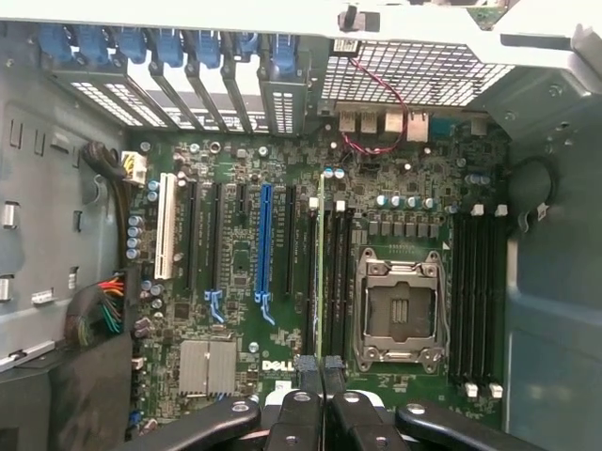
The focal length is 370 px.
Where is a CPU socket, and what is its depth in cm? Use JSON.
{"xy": [400, 301], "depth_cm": 31.1}
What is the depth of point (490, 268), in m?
0.314
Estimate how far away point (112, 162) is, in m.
0.266
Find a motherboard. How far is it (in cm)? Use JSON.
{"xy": [283, 249], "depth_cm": 31.2}
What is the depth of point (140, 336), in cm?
29.8
